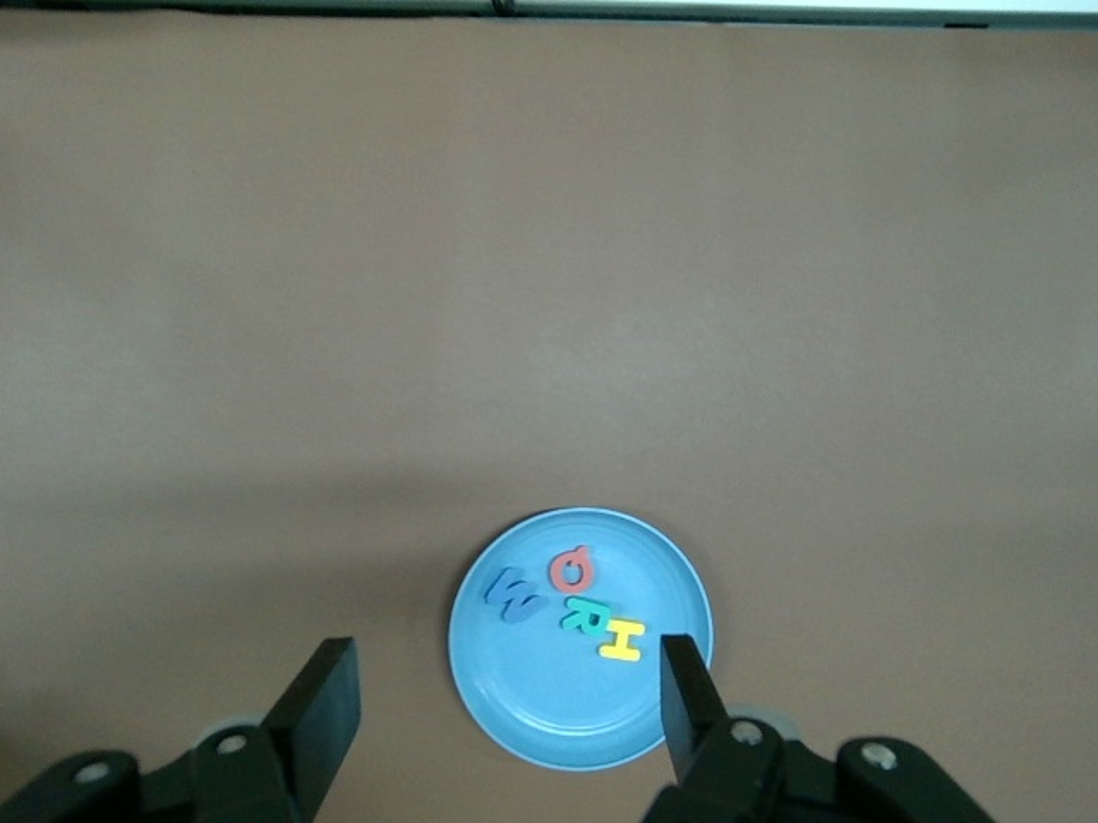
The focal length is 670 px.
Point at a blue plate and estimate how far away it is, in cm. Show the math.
Position in the image: (555, 667)
Endpoints: (508, 750), (646, 522)
Span in pixels = sqrt((646 - 508)**2 + (750 - 522)**2) = 267 px
True span ~ 19.8 cm
Distance = focal length * true span / span in pixels = 670 * 19.8 / 267 = 49.7 cm
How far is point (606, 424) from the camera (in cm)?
51.7
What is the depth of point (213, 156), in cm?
50.3
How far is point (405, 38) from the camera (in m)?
0.513
